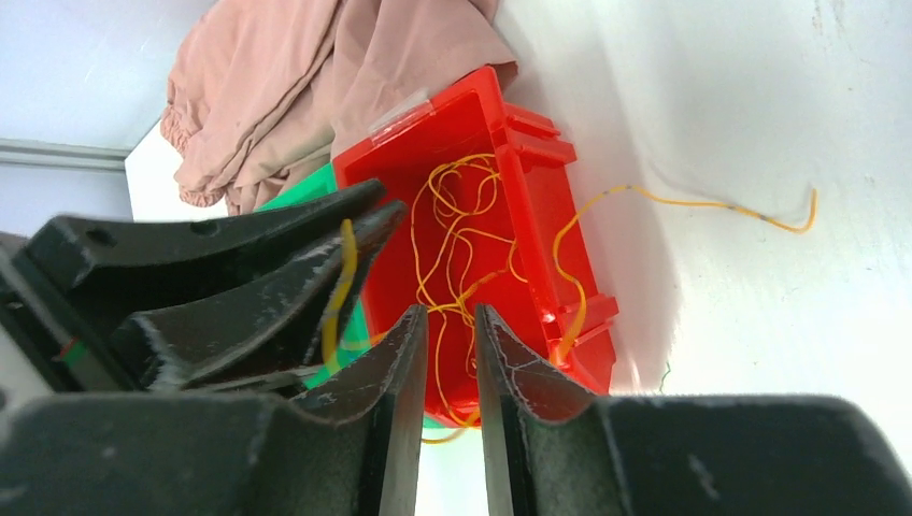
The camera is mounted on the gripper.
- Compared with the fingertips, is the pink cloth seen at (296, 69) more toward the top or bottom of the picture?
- top
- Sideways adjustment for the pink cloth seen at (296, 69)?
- 109 millimeters left
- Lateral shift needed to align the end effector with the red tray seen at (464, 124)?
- 7 millimeters right
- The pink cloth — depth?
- 325 millimeters
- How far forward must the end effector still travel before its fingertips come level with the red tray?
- 131 millimeters
